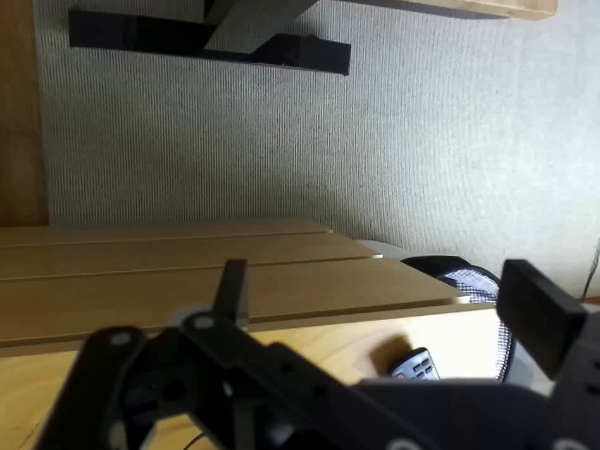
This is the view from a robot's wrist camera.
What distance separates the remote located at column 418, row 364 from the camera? 49cm
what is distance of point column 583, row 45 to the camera 140cm
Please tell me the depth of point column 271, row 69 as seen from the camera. 112cm
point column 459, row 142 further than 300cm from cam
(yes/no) no
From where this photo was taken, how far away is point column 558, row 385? 9cm
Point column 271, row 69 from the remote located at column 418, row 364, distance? 84cm
